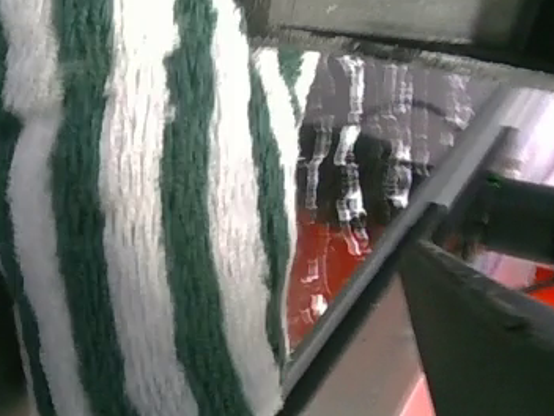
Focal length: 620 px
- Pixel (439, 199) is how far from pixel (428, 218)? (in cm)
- 2 centimetres
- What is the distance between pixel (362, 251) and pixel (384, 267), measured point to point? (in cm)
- 4 centimetres
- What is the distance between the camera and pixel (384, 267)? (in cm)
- 38 centimetres
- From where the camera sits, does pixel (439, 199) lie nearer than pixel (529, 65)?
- no
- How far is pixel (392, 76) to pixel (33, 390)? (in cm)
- 27 centimetres
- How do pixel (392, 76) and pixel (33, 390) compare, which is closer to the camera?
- pixel (33, 390)
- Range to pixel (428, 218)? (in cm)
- 44 centimetres
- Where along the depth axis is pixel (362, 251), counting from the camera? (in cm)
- 34 centimetres
